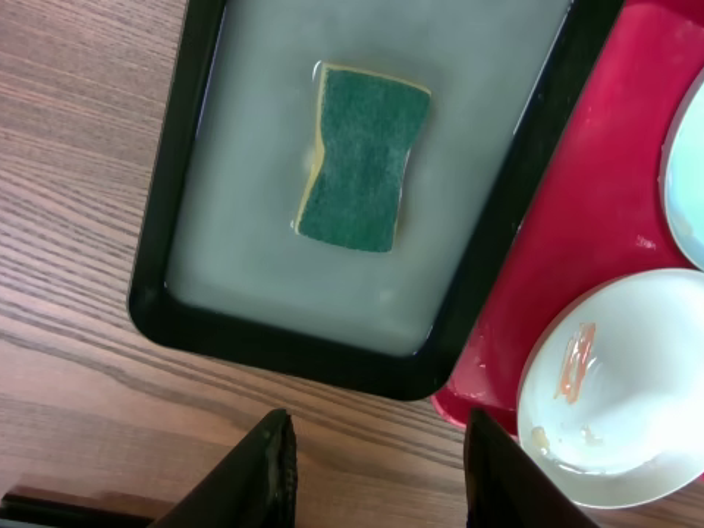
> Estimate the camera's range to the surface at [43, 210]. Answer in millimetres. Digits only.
274
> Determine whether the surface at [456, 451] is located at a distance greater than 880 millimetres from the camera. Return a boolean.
false
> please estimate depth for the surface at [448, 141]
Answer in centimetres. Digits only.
26.9
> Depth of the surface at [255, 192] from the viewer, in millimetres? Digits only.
275
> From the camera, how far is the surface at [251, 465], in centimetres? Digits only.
7.1
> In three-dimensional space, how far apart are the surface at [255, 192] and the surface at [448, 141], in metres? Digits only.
0.113
